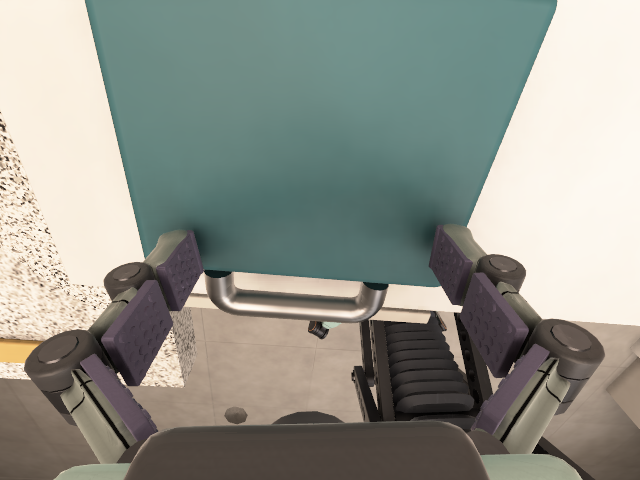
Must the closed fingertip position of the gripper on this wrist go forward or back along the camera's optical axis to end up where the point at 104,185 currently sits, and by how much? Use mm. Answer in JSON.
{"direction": "forward", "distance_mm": 48}

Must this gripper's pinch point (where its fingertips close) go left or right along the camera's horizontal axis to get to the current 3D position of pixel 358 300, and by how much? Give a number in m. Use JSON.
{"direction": "right", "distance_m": 0.025}

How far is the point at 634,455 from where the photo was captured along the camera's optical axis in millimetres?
2189

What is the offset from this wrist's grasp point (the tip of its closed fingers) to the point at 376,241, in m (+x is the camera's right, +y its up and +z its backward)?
(0.030, 0.003, -0.010)

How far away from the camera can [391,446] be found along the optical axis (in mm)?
27

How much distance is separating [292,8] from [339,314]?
147 millimetres

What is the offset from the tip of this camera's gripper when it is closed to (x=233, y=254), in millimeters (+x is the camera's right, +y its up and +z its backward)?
(-41, -4, -13)

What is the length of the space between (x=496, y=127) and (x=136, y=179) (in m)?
0.151

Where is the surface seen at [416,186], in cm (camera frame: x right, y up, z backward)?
(4.3, 2.4, -13.5)

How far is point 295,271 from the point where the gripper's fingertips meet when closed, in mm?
25

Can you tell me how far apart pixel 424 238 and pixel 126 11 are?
0.146m

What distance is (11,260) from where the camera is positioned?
0.325 m

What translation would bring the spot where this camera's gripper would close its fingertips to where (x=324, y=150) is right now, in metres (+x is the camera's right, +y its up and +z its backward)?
(0.004, 0.040, 0.014)

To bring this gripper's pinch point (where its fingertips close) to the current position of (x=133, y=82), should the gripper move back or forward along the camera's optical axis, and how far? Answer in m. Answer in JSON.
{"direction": "back", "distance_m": 0.028}

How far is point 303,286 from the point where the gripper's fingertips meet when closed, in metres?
0.099

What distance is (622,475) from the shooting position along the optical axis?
2359mm

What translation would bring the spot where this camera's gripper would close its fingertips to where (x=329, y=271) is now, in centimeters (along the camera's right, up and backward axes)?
(0.7, -1.3, -1.9)

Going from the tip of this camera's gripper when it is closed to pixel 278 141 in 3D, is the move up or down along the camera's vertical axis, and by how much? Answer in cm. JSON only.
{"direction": "up", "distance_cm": 4.3}

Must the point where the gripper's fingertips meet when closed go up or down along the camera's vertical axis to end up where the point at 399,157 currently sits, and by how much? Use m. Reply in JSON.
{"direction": "up", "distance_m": 0.038}

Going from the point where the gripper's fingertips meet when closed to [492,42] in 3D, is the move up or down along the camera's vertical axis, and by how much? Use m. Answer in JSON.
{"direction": "up", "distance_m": 0.073}
